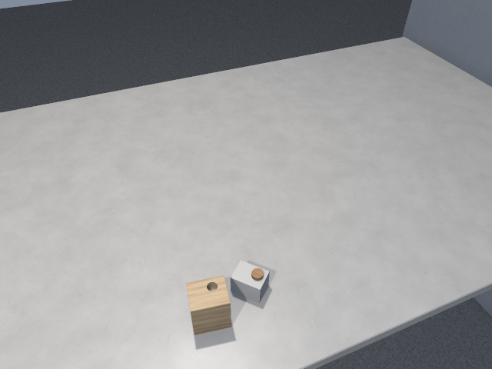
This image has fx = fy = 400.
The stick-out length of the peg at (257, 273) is 8 mm.
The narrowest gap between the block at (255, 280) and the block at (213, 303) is 21 mm.
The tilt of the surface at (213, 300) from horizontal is 0°.
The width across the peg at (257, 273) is 22 mm.
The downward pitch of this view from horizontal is 43°.
